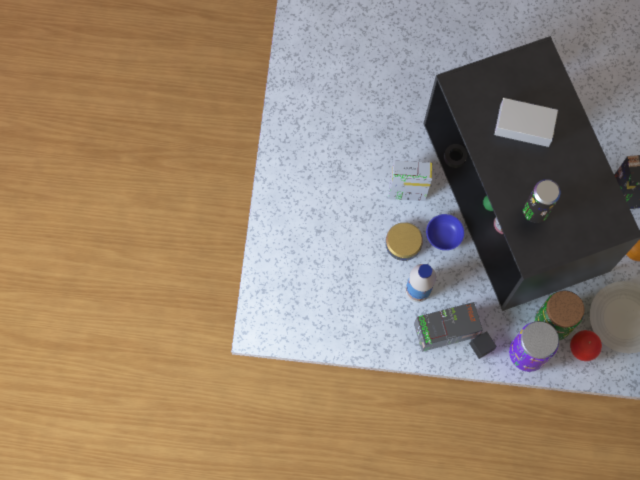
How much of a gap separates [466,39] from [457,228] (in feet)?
1.590

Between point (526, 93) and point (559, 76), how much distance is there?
8.4cm

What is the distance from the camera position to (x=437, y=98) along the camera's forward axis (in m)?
2.914

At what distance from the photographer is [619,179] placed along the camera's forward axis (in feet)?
9.588

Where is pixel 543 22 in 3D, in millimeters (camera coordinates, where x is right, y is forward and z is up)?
(545, 3151, 530)

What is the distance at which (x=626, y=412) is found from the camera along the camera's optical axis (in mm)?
3645

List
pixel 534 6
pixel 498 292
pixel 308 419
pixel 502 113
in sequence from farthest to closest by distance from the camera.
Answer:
pixel 308 419 > pixel 534 6 > pixel 498 292 > pixel 502 113

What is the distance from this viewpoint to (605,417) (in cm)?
364.0

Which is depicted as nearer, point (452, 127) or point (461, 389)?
point (452, 127)

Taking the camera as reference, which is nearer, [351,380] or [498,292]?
[498,292]

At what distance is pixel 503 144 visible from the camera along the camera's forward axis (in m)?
2.752

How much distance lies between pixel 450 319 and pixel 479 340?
8.6cm

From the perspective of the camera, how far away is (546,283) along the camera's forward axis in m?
2.813

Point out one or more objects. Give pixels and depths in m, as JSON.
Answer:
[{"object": "box", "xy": [410, 180], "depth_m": 2.880}, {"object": "can", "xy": [541, 200], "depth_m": 2.578}]

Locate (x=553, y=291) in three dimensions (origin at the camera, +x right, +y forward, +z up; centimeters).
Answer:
(53.2, 294.5, -11.7)

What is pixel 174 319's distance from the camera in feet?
12.123

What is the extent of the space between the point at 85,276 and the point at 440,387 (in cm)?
106.6

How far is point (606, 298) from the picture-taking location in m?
2.947
